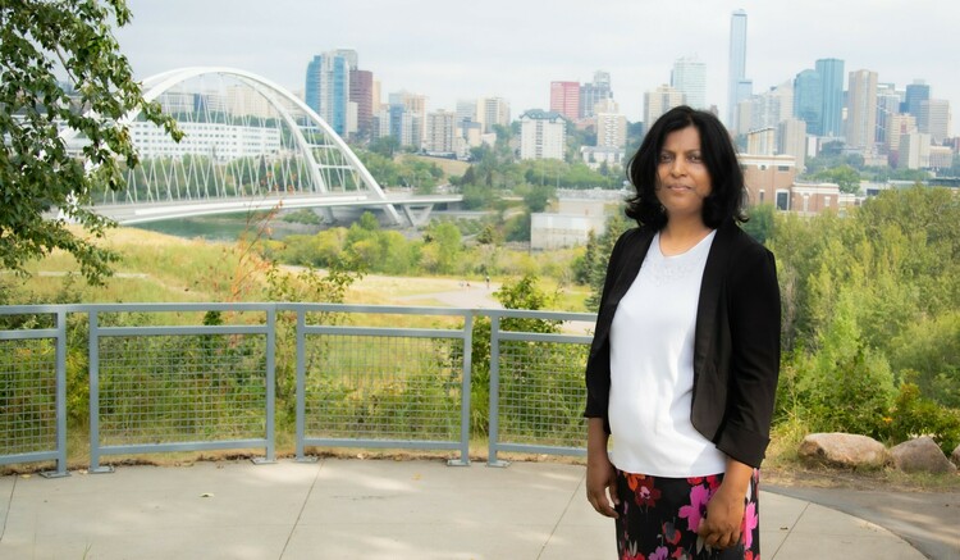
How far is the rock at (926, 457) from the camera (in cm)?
610.2
